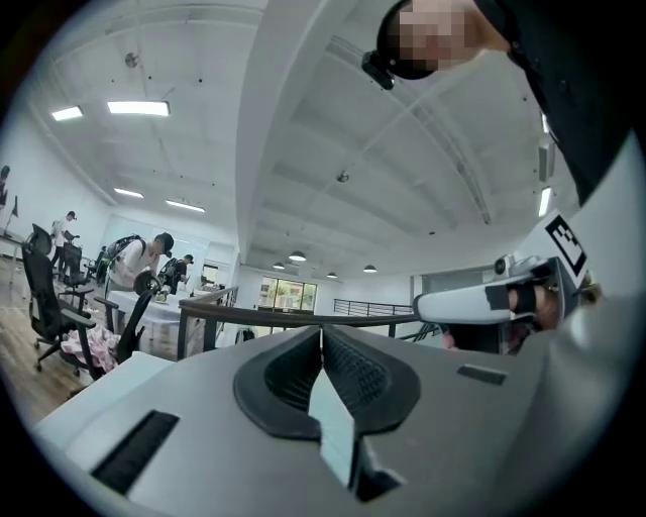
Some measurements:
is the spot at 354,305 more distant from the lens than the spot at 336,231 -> Yes
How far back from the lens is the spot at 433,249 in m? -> 4.92 m
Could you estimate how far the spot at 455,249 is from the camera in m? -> 4.31 m
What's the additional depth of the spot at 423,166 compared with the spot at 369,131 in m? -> 0.43 m
